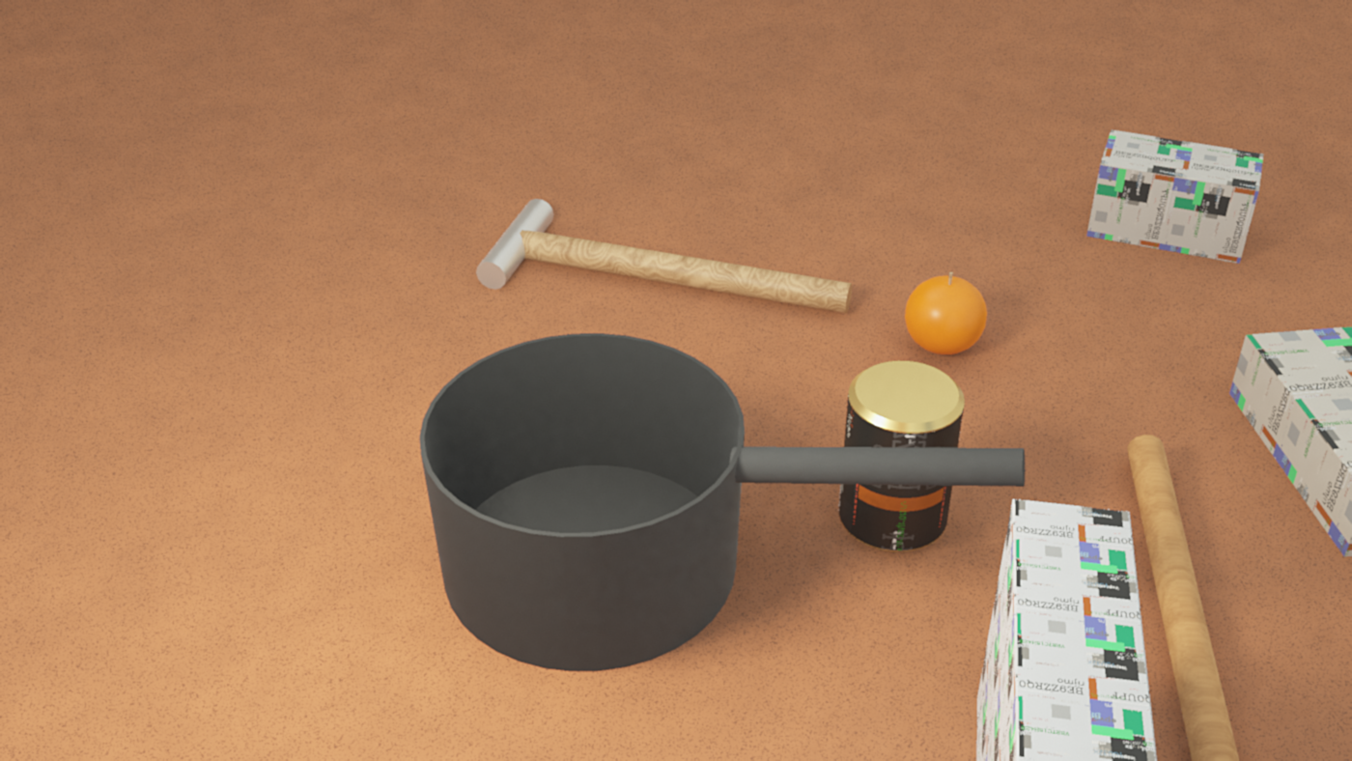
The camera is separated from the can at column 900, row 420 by 91.3 centimetres.
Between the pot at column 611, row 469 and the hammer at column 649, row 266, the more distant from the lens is the hammer.
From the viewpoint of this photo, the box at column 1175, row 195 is 124.7 centimetres away.
